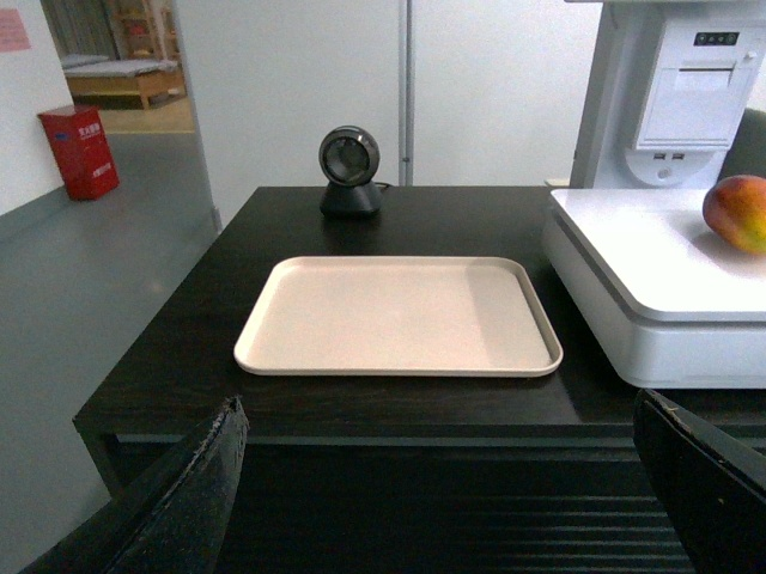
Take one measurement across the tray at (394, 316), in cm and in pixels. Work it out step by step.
Real size: about 30.2 cm
Edges: (250, 316), (545, 316)
Apparent size = 545 - 250 = 295 px
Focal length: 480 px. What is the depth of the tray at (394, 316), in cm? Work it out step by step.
Distance = focal length * real size / apparent size = 480 * 30.2 / 295 = 49.1 cm
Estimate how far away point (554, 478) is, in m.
0.403
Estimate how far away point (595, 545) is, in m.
0.443
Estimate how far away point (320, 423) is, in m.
0.387
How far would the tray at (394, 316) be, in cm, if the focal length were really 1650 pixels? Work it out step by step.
Distance = focal length * real size / apparent size = 1650 * 30.2 / 295 = 168.9 cm
